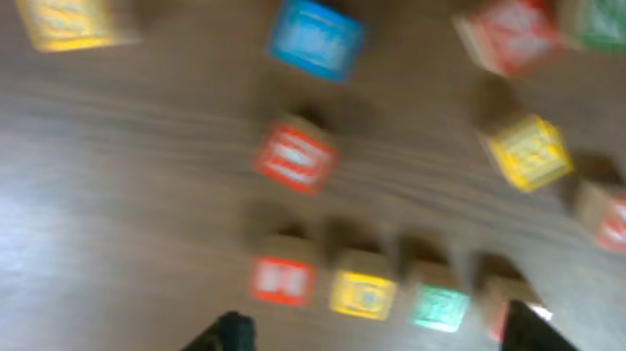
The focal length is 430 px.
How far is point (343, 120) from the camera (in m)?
0.254
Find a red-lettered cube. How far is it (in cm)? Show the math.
Location: (621, 220)
Edges: (611, 250), (624, 187)
Apparent size = √((624 - 611)² + (250 - 187)²) = 64 px
Actual size ≈ 3.9 cm
Distance from the camera = focal length × actual size / apparent size = 430 × 3.9 / 64 = 26.2 cm
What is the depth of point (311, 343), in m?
0.314
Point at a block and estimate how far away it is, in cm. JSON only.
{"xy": [75, 11], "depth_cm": 20.1}
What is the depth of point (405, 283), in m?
0.296
